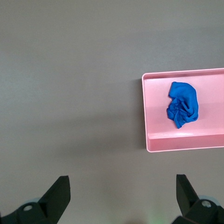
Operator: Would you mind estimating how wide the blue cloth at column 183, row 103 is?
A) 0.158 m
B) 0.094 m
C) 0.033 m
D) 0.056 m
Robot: B
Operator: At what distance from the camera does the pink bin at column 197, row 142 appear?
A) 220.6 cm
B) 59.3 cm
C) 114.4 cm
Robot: B
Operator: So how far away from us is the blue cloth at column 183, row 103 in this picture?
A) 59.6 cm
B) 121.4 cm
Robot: A
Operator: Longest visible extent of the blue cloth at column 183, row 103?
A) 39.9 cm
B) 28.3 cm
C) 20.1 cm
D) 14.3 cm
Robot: D
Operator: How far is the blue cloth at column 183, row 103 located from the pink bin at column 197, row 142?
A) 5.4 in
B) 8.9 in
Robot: A
